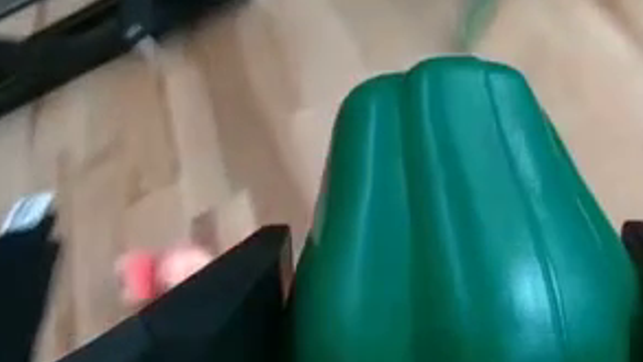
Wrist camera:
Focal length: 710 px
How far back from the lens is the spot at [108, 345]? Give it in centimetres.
Roughly 7.2 centimeters.
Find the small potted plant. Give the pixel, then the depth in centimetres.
Not in view.
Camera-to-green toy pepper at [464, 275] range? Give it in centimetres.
Roughly 8.1 centimeters.
